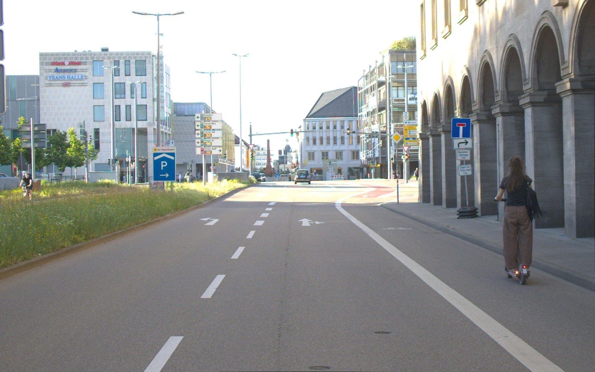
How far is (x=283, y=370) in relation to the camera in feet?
26.8

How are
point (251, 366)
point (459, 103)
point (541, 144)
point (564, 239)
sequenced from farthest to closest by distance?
point (459, 103) → point (541, 144) → point (564, 239) → point (251, 366)

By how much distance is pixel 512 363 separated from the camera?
857 centimetres

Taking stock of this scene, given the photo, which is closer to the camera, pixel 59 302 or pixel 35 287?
pixel 59 302

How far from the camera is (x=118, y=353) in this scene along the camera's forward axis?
29.1 ft

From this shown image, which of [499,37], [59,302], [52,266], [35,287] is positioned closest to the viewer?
[59,302]

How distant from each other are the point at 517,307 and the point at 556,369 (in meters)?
3.83

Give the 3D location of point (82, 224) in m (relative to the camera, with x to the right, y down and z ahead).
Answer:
(-4.30, 0.85, 21.47)

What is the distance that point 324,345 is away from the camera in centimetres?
938

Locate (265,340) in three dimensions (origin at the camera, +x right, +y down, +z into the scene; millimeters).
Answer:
(-268, 1418, 9599)

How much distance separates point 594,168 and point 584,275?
669 cm

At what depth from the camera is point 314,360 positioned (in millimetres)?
8729

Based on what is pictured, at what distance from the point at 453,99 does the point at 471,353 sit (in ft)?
101

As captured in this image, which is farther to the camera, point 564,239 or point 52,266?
point 564,239

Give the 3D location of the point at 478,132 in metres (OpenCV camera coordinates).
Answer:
(5.40, -1.46, 31.45)

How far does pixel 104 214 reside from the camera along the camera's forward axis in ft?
76.7

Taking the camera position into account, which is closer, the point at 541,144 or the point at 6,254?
the point at 6,254

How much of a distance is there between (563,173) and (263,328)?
15795 millimetres

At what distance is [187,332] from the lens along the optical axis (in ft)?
33.1

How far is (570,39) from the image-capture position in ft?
72.2

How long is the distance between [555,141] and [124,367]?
18.2m

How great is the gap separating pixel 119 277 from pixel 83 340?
5.61 metres

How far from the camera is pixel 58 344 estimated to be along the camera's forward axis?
367 inches
